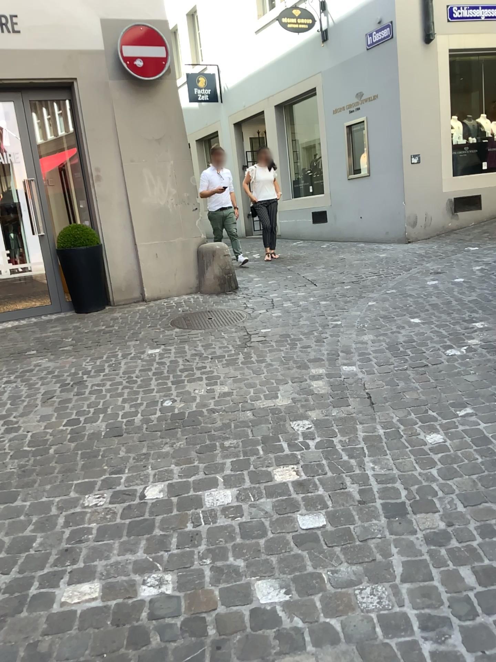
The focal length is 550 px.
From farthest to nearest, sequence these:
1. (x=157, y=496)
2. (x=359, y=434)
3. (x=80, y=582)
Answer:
(x=359, y=434) > (x=157, y=496) > (x=80, y=582)

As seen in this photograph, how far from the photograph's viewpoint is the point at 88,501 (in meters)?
2.32

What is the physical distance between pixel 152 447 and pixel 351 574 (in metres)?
1.27

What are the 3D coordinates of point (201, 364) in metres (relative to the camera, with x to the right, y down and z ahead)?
(-0.33, 0.25, 3.80)

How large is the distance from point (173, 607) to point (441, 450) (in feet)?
4.45

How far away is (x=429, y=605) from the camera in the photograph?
5.34ft

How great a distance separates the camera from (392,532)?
6.41 feet

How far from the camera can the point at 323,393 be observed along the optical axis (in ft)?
10.4

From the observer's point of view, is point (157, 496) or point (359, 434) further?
point (359, 434)

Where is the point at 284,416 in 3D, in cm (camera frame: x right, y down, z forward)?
(19, 47, 294)

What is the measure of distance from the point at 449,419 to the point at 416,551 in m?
1.02

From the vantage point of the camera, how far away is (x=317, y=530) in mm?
2010

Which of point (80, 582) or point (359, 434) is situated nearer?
point (80, 582)

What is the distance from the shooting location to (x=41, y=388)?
12.0ft

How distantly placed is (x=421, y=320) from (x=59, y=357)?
281cm

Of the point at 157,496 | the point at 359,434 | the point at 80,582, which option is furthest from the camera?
the point at 359,434

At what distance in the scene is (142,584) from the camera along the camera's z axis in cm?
182

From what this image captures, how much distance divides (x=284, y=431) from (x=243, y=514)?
27.3 inches

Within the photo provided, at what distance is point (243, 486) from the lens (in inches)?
92.0

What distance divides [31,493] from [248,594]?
118cm

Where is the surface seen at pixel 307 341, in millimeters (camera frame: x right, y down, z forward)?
(433, 91, 4082)

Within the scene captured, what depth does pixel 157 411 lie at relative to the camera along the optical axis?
10.3 ft
